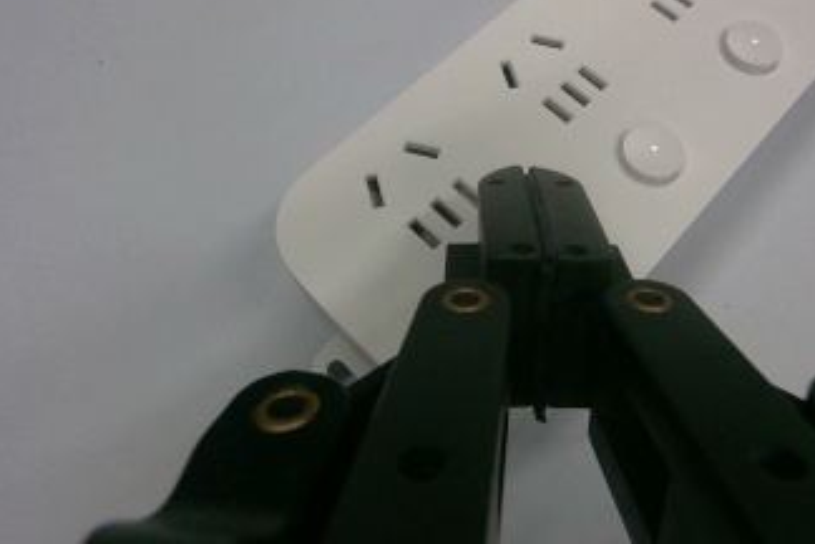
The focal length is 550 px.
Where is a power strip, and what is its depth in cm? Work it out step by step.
Position in the image: (630, 79)
Opposite edges: (508, 11), (683, 229)
Apparent size = √((683 - 508)² + (229 - 11)²) = 280 px
Actual size ≈ 6.9 cm
Distance from the camera = focal length × actual size / apparent size = 550 × 6.9 / 280 = 13.6 cm
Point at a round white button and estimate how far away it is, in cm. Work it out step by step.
Position in the image: (753, 46)
Opposite edges: (723, 47), (781, 47)
Apparent size = 781 - 723 = 58 px
Actual size ≈ 1.5 cm
Distance from the camera = focal length × actual size / apparent size = 550 × 1.5 / 58 = 14.2 cm
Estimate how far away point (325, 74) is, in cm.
16.4
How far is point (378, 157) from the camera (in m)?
0.120
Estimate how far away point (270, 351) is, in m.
0.133
